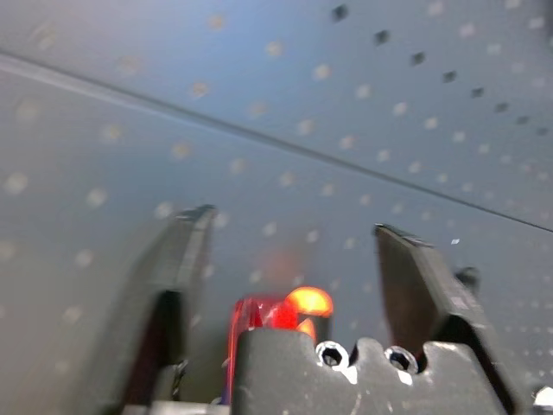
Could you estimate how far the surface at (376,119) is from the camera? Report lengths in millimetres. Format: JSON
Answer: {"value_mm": 173}
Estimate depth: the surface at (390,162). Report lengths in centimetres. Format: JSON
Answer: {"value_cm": 18.3}
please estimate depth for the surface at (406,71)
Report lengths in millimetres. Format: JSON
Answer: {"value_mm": 174}
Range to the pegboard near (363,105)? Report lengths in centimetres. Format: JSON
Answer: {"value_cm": 16.8}
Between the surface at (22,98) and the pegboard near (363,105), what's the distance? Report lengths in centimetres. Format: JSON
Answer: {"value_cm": 14.2}
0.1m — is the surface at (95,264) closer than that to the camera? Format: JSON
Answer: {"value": false}
